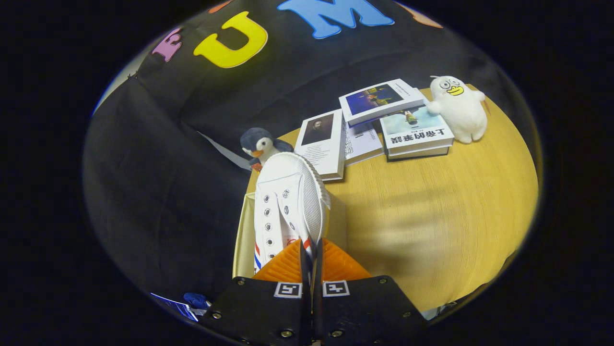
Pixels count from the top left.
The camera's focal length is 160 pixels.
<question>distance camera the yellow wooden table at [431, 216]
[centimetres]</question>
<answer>Around 25.7 cm.</answer>
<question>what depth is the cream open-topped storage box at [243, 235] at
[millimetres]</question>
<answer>311 mm from the camera.</answer>
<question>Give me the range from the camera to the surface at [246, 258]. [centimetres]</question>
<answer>About 28.9 cm from the camera.</answer>
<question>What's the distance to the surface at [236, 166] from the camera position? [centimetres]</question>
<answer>It's roughly 104.5 cm from the lens.</answer>
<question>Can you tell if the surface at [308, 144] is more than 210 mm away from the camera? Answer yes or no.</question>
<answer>yes</answer>
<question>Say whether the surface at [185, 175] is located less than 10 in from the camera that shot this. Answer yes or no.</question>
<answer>no</answer>
